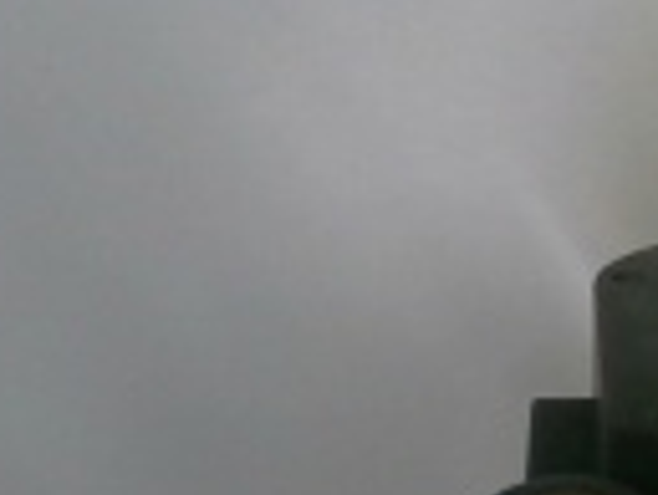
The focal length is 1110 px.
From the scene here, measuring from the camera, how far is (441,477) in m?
0.142

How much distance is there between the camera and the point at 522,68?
0.149 m

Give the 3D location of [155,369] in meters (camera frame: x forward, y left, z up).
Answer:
(0.155, 0.022, -0.016)

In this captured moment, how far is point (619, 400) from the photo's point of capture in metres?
0.080

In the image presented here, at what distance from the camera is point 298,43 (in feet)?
0.521

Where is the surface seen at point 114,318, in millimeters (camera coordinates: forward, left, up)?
(158, 27, -10)

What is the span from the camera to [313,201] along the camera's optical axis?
6.05 inches

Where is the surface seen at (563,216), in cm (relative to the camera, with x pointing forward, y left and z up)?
(14.4, -3.1, 0.4)

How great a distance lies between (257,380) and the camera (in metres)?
0.151

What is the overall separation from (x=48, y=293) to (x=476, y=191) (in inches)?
2.33

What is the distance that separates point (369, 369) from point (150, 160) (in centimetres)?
4.2

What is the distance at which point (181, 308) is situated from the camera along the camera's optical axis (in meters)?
0.156

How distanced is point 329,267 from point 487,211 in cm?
2.2

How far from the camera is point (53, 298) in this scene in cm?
16.1

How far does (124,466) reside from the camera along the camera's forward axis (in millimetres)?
154
